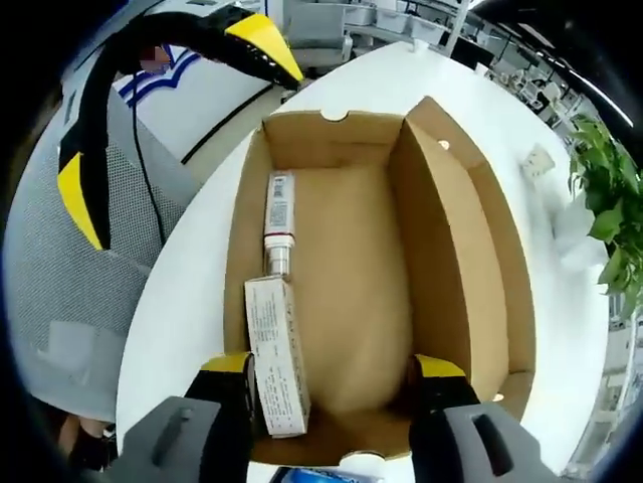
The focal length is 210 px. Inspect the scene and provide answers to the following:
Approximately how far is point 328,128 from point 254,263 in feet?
0.506

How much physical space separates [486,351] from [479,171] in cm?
24.8

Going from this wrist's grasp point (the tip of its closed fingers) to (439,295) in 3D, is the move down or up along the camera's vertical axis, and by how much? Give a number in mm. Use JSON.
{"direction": "up", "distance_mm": 27}

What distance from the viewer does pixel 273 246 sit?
7.47 inches

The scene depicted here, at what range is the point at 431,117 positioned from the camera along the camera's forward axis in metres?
0.179

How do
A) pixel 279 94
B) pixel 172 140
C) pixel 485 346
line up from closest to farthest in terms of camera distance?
pixel 485 346
pixel 172 140
pixel 279 94

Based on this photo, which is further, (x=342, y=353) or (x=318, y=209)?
(x=318, y=209)

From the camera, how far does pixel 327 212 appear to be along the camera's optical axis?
232 millimetres

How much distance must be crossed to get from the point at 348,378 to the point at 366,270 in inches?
4.28

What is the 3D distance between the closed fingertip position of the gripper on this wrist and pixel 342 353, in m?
0.066

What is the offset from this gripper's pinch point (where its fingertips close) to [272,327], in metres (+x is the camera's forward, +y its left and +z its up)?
(0.006, 0.051, 0.010)

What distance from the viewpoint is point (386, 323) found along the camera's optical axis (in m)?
0.196

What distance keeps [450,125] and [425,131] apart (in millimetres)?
37

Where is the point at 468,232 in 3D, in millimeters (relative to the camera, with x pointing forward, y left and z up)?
(157, -119, 23)

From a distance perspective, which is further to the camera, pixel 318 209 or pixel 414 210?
pixel 318 209

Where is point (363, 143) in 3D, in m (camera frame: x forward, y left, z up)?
(0.213, -0.035, 0.131)

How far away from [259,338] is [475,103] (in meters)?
0.773

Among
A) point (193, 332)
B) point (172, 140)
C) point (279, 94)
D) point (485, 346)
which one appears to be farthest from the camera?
point (279, 94)

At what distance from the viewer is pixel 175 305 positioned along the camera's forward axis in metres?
0.191

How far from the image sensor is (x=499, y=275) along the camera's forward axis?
210 mm

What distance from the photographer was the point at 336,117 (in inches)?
11.79

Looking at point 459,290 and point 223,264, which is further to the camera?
point 223,264

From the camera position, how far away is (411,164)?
0.186 meters

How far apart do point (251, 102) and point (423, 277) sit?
7.051ft

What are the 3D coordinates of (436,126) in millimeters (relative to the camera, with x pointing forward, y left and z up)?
(190, -121, 154)

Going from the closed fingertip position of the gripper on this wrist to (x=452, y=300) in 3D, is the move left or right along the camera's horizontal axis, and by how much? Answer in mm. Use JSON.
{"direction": "right", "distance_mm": 76}

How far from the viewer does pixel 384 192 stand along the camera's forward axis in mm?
245
